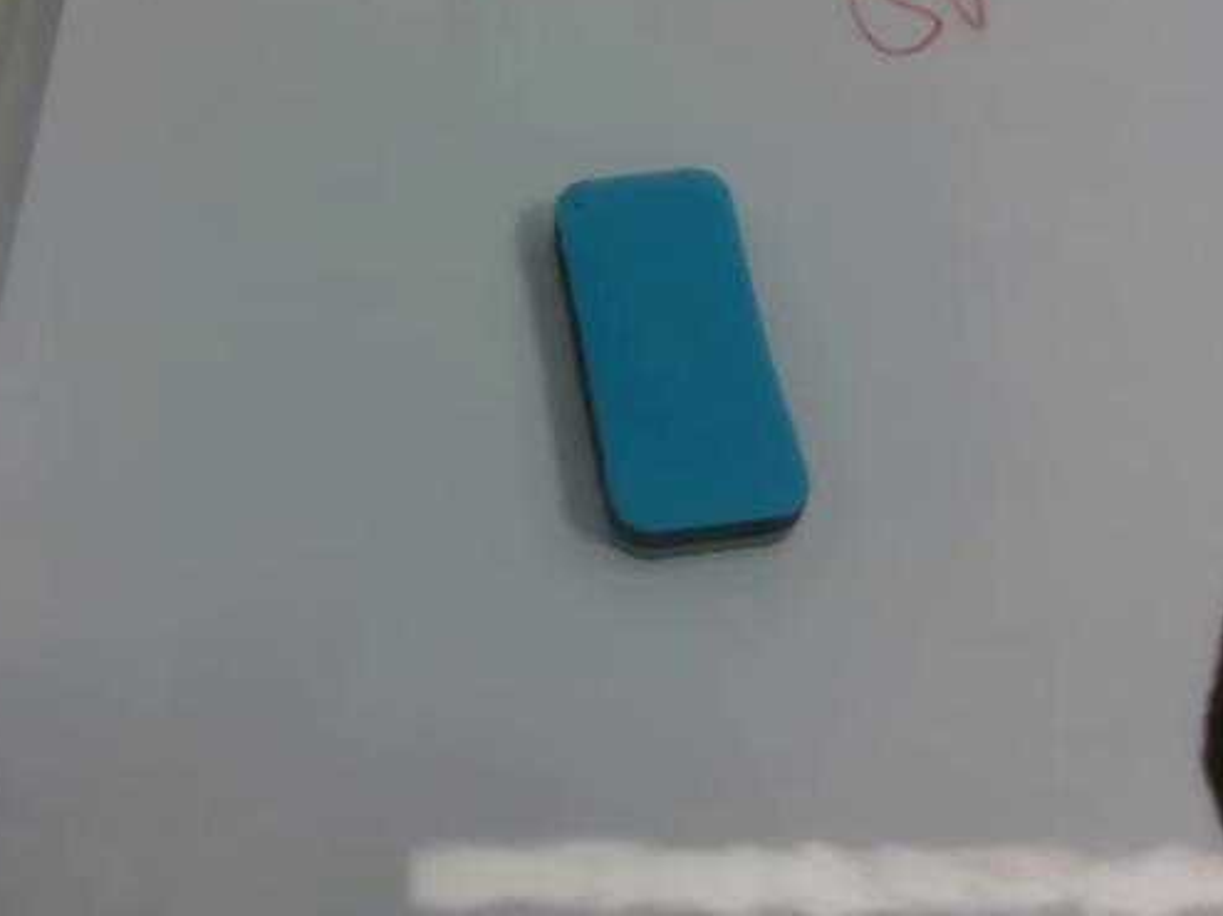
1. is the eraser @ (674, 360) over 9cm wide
Nope
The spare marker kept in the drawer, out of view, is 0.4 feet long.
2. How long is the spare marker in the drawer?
0.4 feet
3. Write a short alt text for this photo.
A blue eraser sits on a pale whiteboard with a bit of red marker writing at the top.
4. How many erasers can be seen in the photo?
There is one eraser.
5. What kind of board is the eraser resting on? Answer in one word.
Whiteboard
